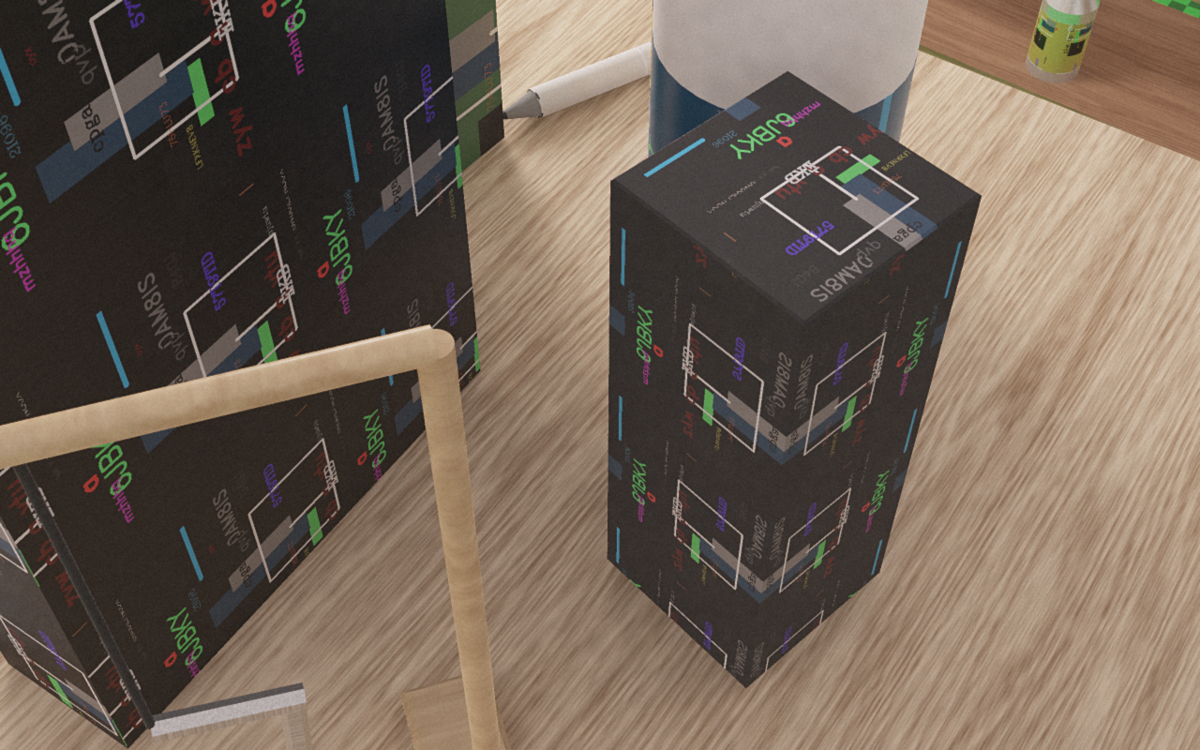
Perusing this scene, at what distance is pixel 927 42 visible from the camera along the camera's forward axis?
189.5cm

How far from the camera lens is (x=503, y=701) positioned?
0.504 metres

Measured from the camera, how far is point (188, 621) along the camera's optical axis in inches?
19.28

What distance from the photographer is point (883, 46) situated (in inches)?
17.71

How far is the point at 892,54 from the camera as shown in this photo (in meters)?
0.457

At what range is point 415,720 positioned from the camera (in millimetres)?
487

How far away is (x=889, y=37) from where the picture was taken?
44.8 cm

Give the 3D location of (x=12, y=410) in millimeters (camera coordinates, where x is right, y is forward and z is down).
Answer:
(-149, 374, 9)

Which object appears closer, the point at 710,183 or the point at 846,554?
the point at 710,183

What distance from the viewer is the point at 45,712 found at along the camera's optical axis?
502mm

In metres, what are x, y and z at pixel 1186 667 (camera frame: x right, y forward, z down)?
(0.204, 0.513, 0.102)

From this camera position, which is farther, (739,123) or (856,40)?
(856,40)

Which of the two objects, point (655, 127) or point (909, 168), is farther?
point (655, 127)

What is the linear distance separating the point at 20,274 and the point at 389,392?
19.8 cm

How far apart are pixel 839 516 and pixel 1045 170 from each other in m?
0.282

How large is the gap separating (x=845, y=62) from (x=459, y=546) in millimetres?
226

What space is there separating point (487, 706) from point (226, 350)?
155mm
